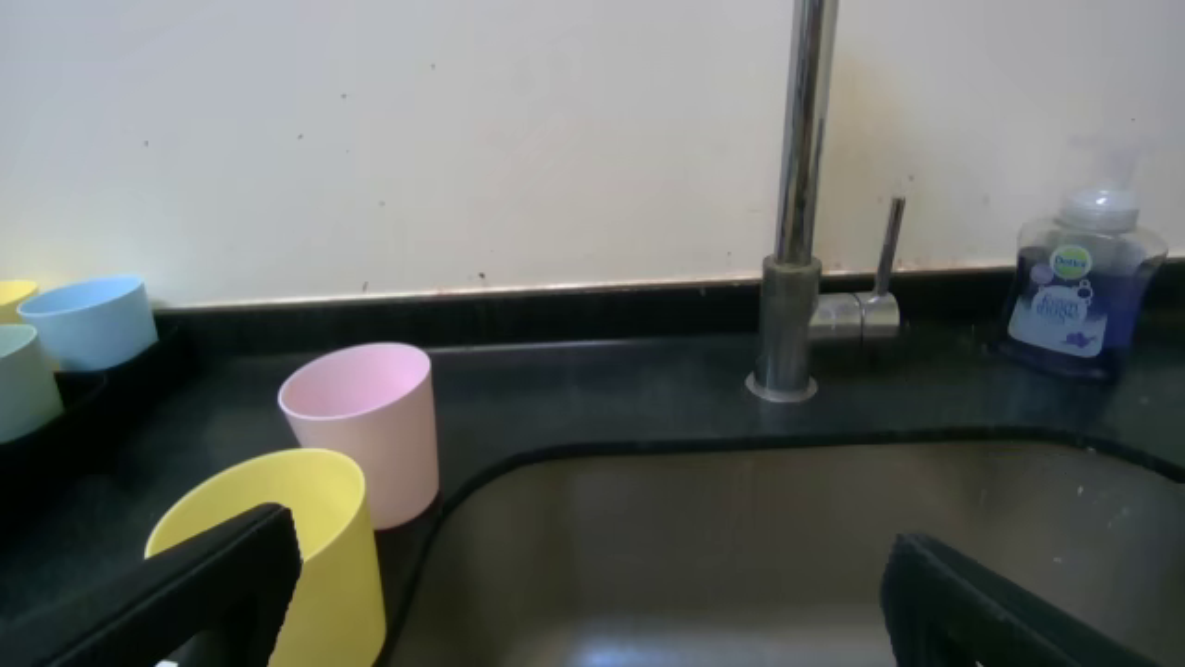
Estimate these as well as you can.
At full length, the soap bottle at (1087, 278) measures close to 11.9 cm.
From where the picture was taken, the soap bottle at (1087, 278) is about 35.7 cm away.
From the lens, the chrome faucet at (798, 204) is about 36.4 cm away.
